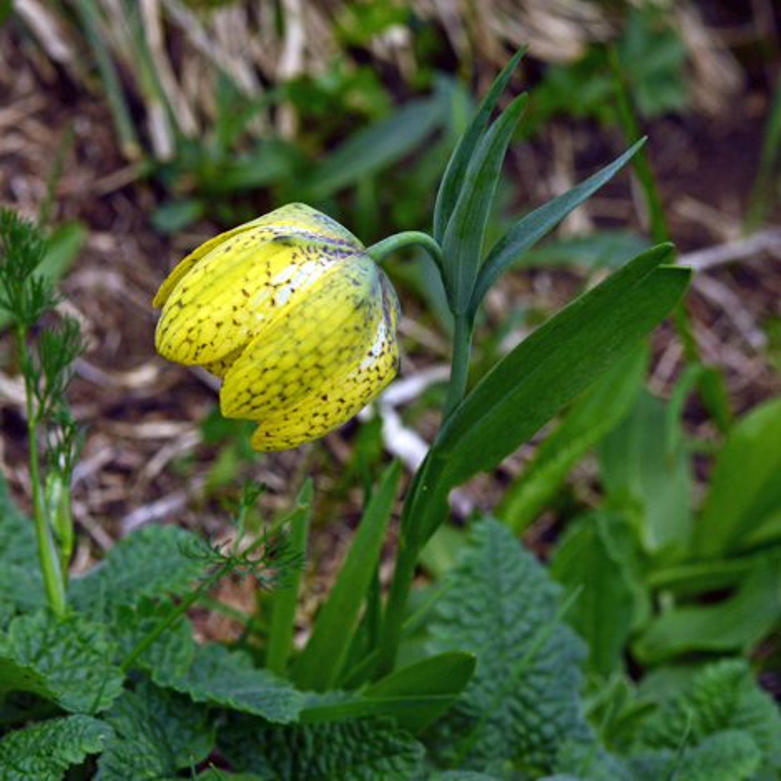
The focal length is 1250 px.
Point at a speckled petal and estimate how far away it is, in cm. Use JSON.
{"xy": [273, 228], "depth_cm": 18.6}
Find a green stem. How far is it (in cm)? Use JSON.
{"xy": [406, 519], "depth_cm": 21.0}
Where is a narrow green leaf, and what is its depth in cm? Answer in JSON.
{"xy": [545, 378], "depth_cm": 19.9}
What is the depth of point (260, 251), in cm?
18.2
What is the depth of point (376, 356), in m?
0.19
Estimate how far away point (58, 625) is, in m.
0.20
